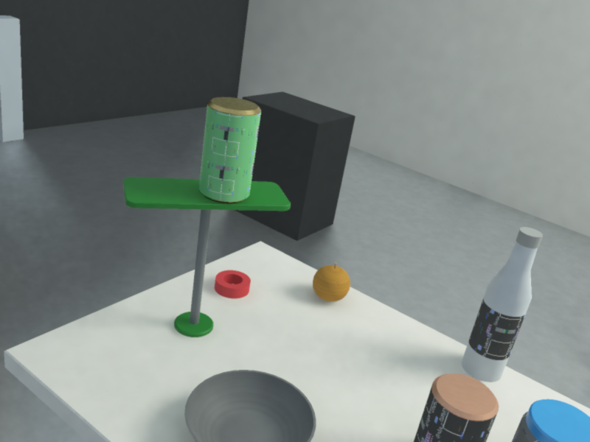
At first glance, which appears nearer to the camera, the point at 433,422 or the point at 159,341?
the point at 433,422

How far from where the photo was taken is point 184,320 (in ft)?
2.840

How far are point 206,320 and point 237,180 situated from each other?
247 mm

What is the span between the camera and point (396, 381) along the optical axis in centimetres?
82.9

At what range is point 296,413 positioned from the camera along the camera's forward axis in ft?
2.337

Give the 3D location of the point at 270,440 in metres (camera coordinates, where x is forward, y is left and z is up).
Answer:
(0.690, 0.029, -0.255)

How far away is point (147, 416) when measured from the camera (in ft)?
2.289

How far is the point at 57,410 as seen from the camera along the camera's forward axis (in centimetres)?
71.1

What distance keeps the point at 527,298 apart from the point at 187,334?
1.556ft

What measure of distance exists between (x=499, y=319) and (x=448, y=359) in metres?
0.118

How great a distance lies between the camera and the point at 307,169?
289.5 centimetres

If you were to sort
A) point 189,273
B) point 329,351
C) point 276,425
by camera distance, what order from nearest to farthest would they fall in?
1. point 276,425
2. point 329,351
3. point 189,273

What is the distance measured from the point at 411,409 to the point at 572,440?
0.208 metres

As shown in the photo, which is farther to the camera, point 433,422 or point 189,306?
point 189,306

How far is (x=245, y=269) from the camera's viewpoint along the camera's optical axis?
3.425ft

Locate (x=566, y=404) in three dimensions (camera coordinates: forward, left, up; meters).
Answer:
(0.685, -0.314, -0.213)

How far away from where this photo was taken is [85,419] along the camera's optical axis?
67.9 centimetres
